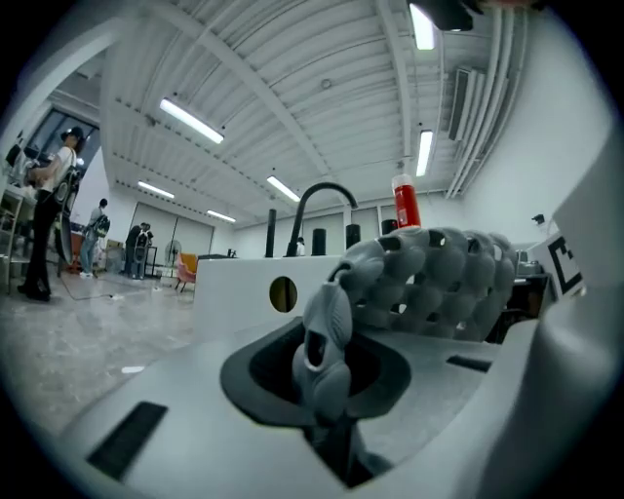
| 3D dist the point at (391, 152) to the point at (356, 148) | 76 centimeters |
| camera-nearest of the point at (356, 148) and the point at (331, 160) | the point at (356, 148) |
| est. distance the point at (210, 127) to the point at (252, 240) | 480 centimeters |
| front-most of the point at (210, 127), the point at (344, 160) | the point at (210, 127) |
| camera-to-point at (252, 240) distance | 608 centimeters |
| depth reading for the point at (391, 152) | 254 centimeters |
